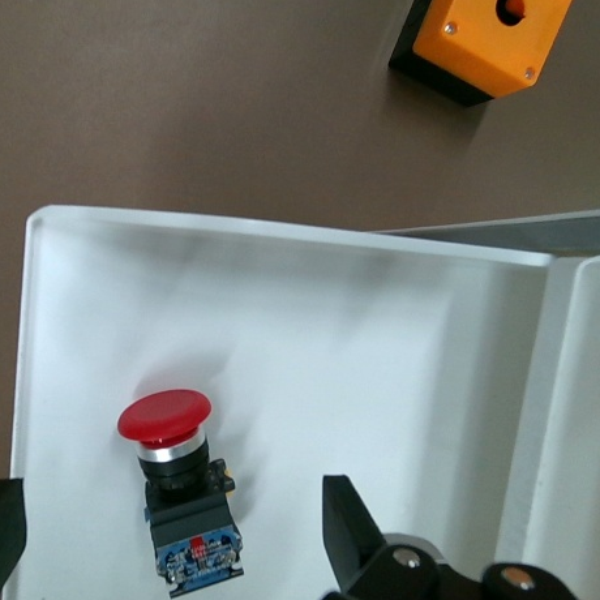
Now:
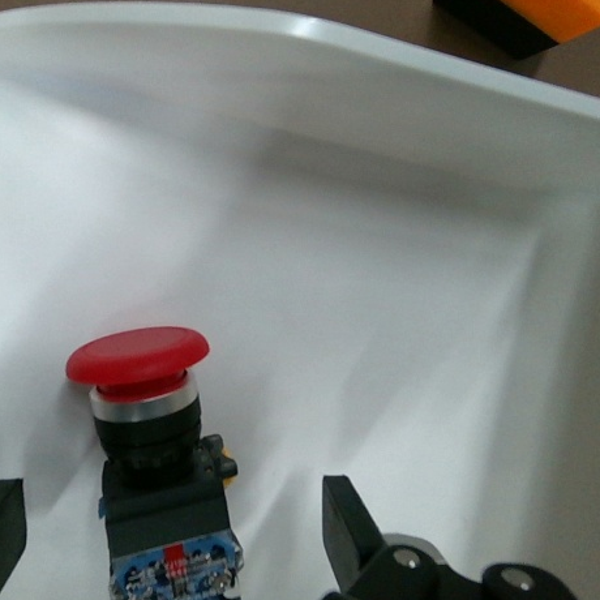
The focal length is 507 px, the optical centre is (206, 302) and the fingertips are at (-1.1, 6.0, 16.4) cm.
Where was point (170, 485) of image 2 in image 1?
[191, 499]
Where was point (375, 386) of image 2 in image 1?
[335, 411]
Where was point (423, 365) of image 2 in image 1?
[371, 392]
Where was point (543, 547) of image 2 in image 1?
[467, 513]
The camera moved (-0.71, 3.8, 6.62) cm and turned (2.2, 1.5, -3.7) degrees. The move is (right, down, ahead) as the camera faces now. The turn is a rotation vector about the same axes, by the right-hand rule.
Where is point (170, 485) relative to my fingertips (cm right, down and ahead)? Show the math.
In image 1: (191, 499)
Lens distortion: small
Without the rotation = (191, 499) rotated by (-2.2, -1.5, 3.7) degrees = (164, 520)
Parallax in y = 520 - 485 = 35 px
Pixels from centre = 520 - 302 = 218 px
Depth = (focal length * move down - pixels from centre * move ahead) / parallax = (507 * 3.8 - 218 * 6.62) / 35 = (1926.6 - 1443.16) / 35 = 483.44 / 35 = 13.8 cm
Right of the camera = (x - centre x) * depth / focal length = (170 - 206) * 13.8 / 507 = -1.0 cm
Down from the camera = (y - centre y) * depth / focal length = (485 - 302) * 13.8 / 507 = 5.0 cm
Offset = (right, down, depth) - fingertips = (-1.0, 5.0, 13.8) - (-1.1, 6.0, 16.4) = (0.1, -1.0, -2.6) cm
Is that point where the fingertips would close? maybe
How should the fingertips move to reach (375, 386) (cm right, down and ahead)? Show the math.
In image 1: (335, 411)
Lens distortion: small
Without the rotation = (335, 411) rotated by (-2.2, -1.5, 3.7) degrees = (314, 439)
Parallax in x = 314 - 375 = -61 px
Pixels from centre = 314 - 206 = 108 px
Depth = (focal length * move right - pixels from centre * move ahead) / parallax = (507 * (-0.71) - 108 * 6.62) / (-61) = (-359.97 - 714.96) / (-61) = -1074.93 / (-61) = 17.6 cm
Right of the camera = (x - centre x) * depth / focal length = (375 - 206) * 17.6 / 507 = 5.9 cm
Down from the camera = (y - centre y) * depth / focal length = (386 - 302) * 17.6 / 507 = 2.9 cm
Offset = (right, down, depth) - fingertips = (5.9, 2.9, 17.6) - (-1.1, 6.0, 16.4) = (7.0, -3.1, 1.2) cm
Is that point where the fingertips would close? no
